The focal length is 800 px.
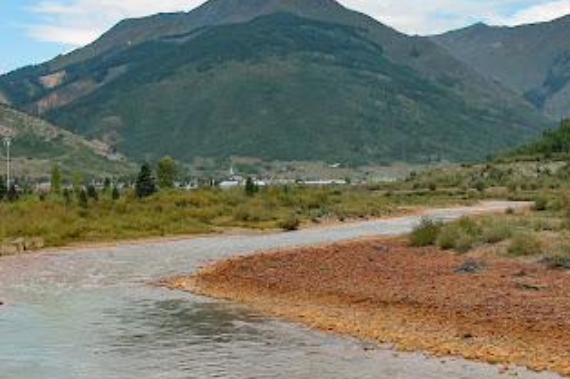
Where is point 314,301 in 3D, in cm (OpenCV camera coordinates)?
(66, 248, 1748)

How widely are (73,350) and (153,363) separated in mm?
1985

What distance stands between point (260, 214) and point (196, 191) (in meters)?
10.1

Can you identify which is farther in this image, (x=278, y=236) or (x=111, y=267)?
(x=278, y=236)

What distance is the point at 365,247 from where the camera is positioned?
85.8 feet

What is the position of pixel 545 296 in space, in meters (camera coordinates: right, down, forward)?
(4.99, 2.05, 14.80)

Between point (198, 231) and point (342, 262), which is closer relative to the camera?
point (342, 262)

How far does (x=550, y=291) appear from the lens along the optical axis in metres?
15.3

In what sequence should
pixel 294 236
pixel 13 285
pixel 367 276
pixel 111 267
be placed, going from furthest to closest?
1. pixel 294 236
2. pixel 111 267
3. pixel 13 285
4. pixel 367 276

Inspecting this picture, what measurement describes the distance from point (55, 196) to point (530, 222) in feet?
107

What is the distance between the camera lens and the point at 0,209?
1763 inches

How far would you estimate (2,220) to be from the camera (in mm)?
40601

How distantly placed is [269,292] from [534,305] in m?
7.18

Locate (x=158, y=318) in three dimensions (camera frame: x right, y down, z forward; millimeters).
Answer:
(-2579, 2676, 16735)

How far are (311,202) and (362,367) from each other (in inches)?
1986

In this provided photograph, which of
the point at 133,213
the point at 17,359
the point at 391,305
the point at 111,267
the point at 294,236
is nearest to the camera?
the point at 17,359

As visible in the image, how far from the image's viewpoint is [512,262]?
19709 millimetres

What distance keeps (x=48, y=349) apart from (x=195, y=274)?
10.4 meters

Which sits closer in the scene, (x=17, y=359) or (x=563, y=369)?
(x=563, y=369)

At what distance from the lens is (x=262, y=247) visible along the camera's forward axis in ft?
107

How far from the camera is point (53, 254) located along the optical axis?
32485 mm

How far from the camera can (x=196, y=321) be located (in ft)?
52.8

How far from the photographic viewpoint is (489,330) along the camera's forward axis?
12.9 m
